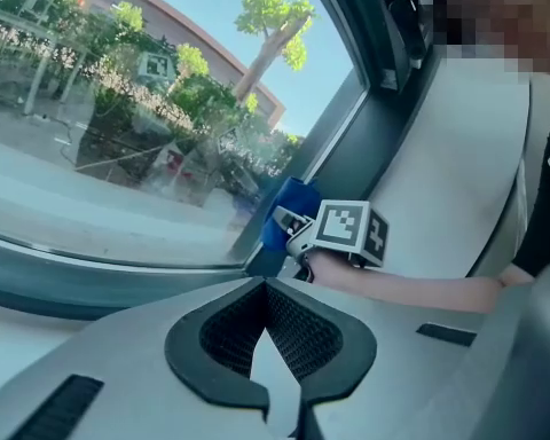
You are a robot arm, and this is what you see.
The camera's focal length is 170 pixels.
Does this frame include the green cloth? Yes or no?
no

How far does the camera sit from the spot at column 385, row 193?
Its depth is about 34.3 cm.

